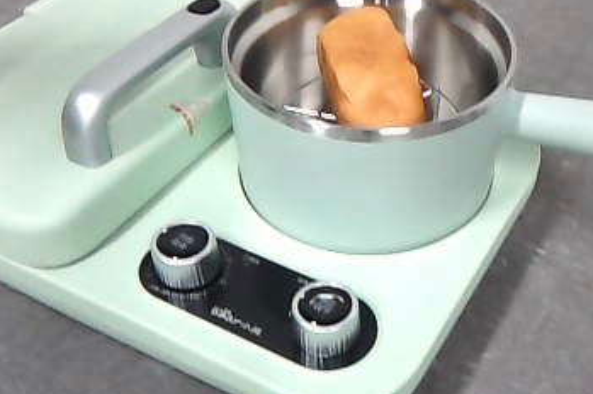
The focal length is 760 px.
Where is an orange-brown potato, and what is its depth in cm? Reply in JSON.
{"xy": [369, 65], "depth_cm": 40.3}
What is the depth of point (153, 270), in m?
0.400
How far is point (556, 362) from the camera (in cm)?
44.3
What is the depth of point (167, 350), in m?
0.386
